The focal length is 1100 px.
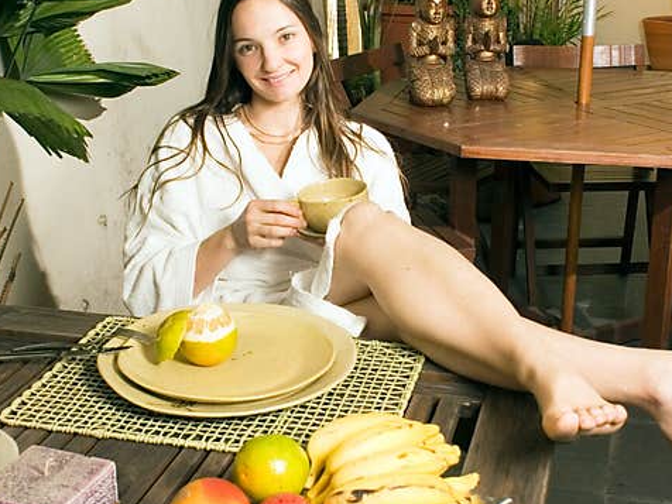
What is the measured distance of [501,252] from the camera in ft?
12.2

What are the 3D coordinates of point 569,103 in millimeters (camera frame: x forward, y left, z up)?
(3568, -745, 471)

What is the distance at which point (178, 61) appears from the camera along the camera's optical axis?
431 cm

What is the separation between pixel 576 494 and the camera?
2.81 meters

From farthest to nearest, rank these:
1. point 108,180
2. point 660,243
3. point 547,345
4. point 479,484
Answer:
point 108,180 > point 660,243 > point 547,345 > point 479,484

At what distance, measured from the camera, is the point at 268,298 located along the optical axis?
2.46m

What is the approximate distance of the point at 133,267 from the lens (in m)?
2.34

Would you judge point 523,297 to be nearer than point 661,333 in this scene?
No

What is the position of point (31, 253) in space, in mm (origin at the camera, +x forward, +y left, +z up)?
(2995, 832, -4)

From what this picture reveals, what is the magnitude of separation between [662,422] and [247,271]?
1.05 m

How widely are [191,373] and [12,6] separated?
0.86 m

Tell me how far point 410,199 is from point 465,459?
7.63ft

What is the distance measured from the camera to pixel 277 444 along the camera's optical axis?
127cm

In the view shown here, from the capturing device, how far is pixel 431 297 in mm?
1827

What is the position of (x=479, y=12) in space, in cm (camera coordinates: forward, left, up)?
(355, -45, 76)

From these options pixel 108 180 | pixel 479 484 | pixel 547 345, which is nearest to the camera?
pixel 479 484

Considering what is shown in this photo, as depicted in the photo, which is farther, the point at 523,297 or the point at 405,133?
the point at 523,297

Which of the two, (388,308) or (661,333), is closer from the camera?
(388,308)

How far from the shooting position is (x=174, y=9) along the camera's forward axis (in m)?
4.19

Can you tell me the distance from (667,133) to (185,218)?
1.47 meters

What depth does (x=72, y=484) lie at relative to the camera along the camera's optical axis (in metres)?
1.13

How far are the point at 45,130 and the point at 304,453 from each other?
85 cm

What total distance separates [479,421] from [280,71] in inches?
44.1
